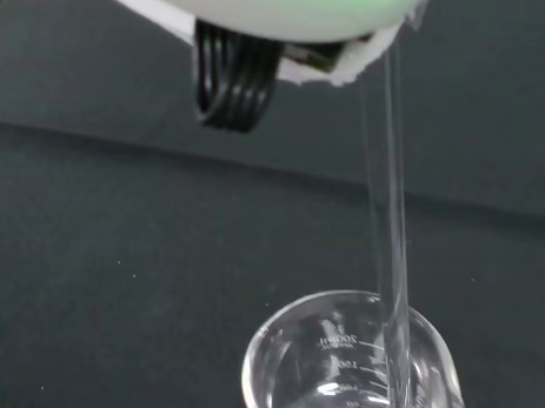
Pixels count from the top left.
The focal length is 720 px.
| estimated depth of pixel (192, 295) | 380 mm |
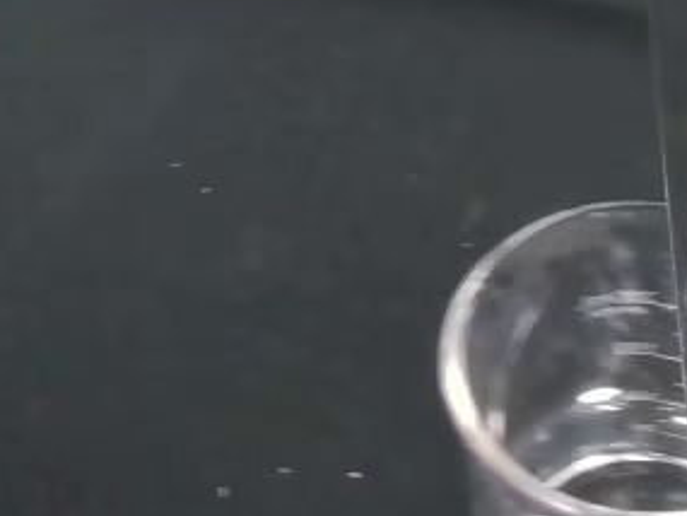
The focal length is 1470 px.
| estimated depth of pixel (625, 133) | 408 mm |
